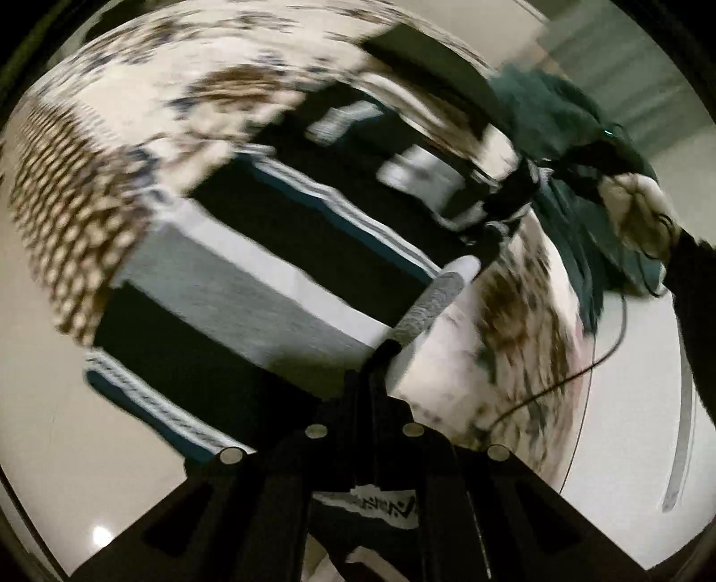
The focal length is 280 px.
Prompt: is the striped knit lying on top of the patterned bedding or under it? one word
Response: on

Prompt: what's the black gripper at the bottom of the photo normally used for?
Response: it's used for grabbing and holding things.

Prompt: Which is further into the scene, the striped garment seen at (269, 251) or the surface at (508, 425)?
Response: surface at (508, 425)

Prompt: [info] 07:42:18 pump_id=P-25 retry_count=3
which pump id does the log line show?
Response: P-25

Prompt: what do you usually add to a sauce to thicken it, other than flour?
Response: cornstarch

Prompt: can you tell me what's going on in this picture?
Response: a black gripper is reaching over a striped knit garment spread out on patterned fabric, with some green cloth and another arm off to the right.

